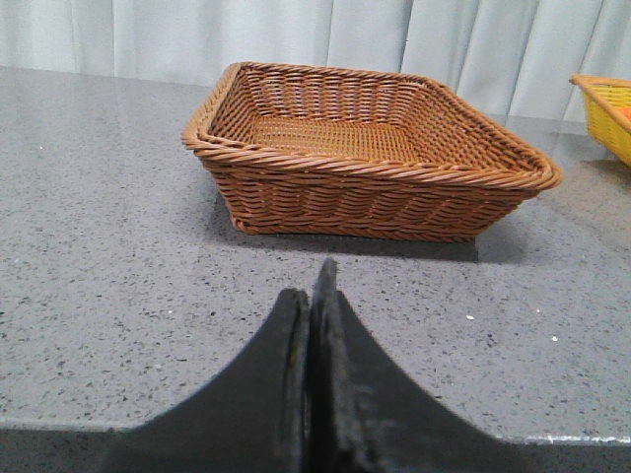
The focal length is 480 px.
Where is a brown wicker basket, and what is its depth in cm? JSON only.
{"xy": [365, 188], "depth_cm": 28.9}
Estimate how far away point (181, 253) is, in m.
0.296
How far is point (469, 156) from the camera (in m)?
0.409
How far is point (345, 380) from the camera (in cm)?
7.5
